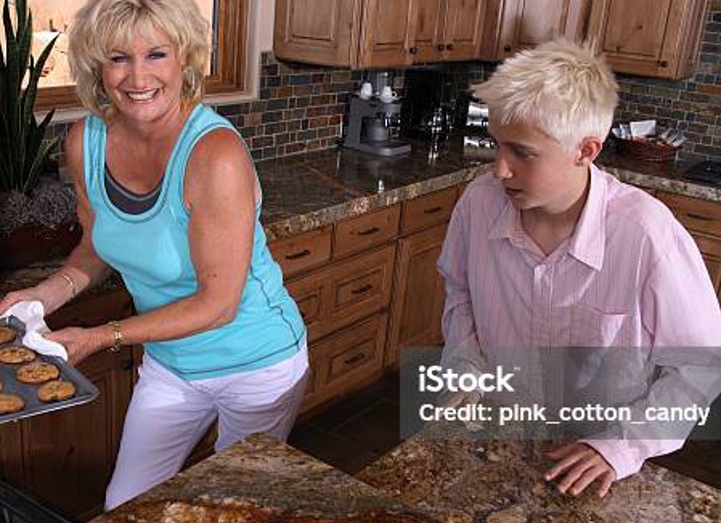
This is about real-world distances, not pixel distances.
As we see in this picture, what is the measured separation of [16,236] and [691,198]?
2.84 meters

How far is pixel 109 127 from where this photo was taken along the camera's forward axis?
1.73 metres

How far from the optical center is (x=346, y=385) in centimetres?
346

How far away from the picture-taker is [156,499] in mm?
1034

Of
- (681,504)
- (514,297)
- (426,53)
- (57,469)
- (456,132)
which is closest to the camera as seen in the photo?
(681,504)

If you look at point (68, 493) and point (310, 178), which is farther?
point (310, 178)

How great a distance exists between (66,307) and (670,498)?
147 cm

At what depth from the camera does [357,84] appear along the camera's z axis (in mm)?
3973

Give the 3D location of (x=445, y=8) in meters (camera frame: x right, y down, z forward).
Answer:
(0.37, -1.10, 3.82)

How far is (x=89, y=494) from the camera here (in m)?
2.37

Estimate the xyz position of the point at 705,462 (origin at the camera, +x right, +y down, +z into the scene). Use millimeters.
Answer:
(1291, 756, 3312)

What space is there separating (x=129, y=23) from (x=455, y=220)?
0.76 metres

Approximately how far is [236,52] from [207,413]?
1.95m

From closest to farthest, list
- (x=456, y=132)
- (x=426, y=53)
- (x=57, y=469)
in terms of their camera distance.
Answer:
(x=57, y=469), (x=426, y=53), (x=456, y=132)

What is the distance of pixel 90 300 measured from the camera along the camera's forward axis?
217cm

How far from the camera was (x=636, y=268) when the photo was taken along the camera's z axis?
4.94 feet

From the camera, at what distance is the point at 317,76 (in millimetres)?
3752

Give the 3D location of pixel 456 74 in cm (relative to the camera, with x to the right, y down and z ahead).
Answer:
(50, -98, 460)

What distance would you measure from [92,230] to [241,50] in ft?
5.89

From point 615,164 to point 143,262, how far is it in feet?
9.42

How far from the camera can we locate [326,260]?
310cm
